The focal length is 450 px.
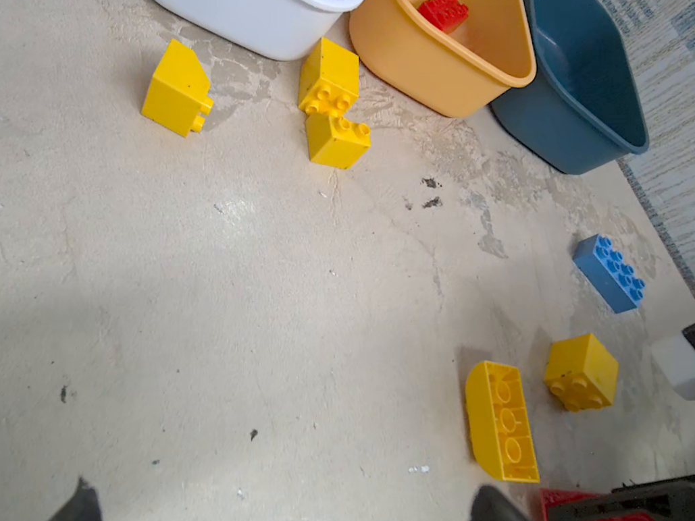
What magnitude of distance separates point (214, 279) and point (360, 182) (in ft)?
0.453

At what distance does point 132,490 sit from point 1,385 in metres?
0.067

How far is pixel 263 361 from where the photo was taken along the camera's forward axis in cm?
23.8

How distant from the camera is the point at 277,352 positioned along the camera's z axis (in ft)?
0.805

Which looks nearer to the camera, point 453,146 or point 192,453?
point 192,453

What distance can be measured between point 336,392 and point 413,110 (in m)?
0.248

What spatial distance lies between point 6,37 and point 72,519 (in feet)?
0.807

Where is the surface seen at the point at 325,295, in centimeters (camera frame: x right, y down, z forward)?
(-1.6, 1.9, 27.7)

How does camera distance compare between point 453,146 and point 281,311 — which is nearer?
point 281,311

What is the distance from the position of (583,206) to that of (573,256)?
81 mm

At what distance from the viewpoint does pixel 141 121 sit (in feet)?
0.805

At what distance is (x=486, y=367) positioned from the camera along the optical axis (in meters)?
0.304

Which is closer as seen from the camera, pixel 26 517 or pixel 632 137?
pixel 26 517

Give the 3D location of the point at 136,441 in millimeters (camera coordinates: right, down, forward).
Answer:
(-93, 74, 190)

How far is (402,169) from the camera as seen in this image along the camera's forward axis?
1.196ft

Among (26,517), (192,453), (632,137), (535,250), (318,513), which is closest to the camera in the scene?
(26,517)

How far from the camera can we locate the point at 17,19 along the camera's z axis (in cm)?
22.3

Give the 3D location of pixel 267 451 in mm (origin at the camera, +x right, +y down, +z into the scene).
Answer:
(-41, 87, 223)

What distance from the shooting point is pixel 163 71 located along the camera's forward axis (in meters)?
0.228

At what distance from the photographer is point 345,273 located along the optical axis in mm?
293

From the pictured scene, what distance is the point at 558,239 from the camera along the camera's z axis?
0.461m

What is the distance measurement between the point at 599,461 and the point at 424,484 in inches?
6.85

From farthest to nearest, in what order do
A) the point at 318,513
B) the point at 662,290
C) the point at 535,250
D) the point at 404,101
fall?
the point at 662,290, the point at 535,250, the point at 404,101, the point at 318,513
